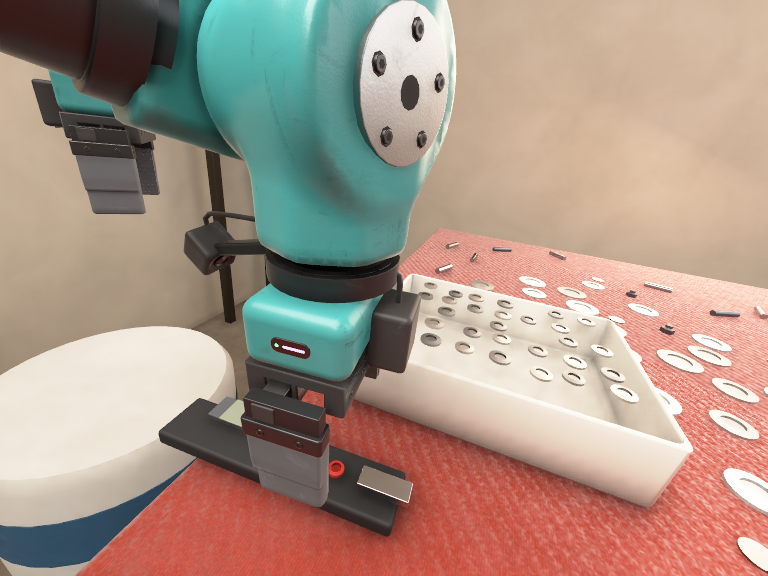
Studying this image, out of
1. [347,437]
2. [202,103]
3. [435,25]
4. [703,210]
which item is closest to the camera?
[435,25]

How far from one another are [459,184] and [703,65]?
3.234ft

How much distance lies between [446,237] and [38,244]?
4.828ft

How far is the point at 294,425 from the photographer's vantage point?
14.3 cm

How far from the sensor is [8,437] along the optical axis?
46.2cm

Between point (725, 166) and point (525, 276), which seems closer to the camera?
point (525, 276)

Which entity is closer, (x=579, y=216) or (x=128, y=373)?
(x=128, y=373)

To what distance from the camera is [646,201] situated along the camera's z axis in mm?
1409

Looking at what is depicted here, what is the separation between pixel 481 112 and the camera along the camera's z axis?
1.51 m

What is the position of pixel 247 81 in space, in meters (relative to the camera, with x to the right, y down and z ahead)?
(-0.045, -0.069, 0.105)

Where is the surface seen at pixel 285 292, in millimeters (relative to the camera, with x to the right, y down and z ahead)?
(-45, 2, 146)

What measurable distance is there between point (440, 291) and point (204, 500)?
0.47 m

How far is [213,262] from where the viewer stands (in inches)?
8.20

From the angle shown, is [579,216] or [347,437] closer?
[347,437]

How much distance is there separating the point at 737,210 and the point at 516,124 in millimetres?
972

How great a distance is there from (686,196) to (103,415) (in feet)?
6.67

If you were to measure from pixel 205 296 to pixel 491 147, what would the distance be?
175.1cm

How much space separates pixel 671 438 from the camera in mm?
319

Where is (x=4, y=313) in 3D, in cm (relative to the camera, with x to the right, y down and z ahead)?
(-127.7, 8.6, 106.4)

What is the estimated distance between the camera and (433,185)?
170.6 centimetres

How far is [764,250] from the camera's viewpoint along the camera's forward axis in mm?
1329

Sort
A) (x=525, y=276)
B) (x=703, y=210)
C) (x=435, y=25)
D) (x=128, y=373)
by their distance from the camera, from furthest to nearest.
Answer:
(x=703, y=210)
(x=525, y=276)
(x=128, y=373)
(x=435, y=25)

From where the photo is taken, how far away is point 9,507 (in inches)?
16.35
